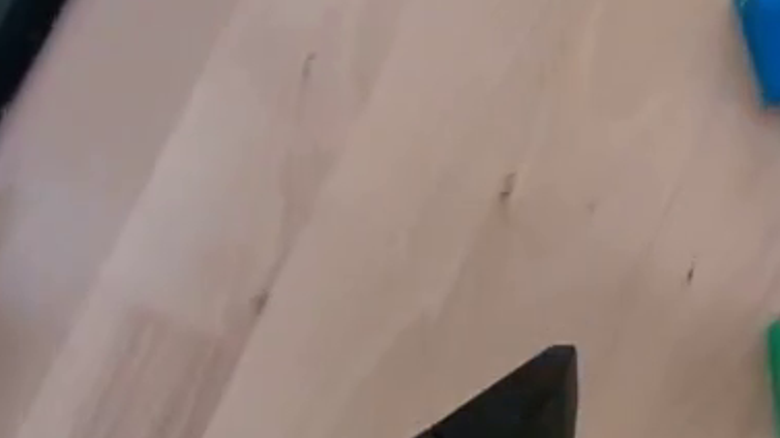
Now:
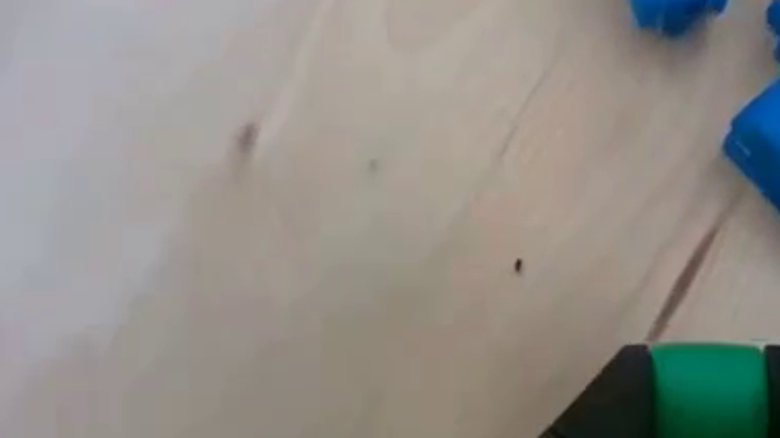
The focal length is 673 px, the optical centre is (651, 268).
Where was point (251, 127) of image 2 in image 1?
[508, 182]
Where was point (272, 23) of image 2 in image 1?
[515, 108]
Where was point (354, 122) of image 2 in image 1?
[576, 176]
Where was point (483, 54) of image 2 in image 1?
[658, 125]
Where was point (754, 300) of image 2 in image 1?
out of view
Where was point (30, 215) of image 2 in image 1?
[376, 245]
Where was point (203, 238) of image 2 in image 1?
[486, 258]
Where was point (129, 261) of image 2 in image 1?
[441, 274]
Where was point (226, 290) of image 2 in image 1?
[504, 291]
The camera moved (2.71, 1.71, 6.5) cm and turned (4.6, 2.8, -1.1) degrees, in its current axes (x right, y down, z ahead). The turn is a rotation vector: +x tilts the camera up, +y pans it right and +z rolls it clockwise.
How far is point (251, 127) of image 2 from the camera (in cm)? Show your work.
Same point in image 1: (508, 182)
Lens distortion: small
Corrected for the turn = (508, 182) rotated by (-4.6, -2.8, 1.1) degrees = (476, 233)
Disparity in x = 476 - 251 = 225 px
Pixels from centre = 476 - 651 = -175 px
Depth = (focal length * move right - pixels from centre * move ahead) / disparity = (673 * 2.71 - (-175) * 6.5) / 225 = (1823.83 - (-1137.5)) / 225 = 2961.33 / 225 = 13.2 cm
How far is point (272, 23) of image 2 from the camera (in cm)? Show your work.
Same point in image 1: (515, 108)
Lens distortion: small
Corrected for the turn = (515, 108) rotated by (-4.6, -2.8, 1.1) degrees = (485, 160)
Disparity in x = 485 - 272 = 213 px
Pixels from centre = 485 - 651 = -166 px
Depth = (focal length * move right - pixels from centre * move ahead) / disparity = (673 * 2.71 - (-166) * 6.5) / 213 = (1823.83 - (-1079)) / 213 = 2902.83 / 213 = 13.6 cm
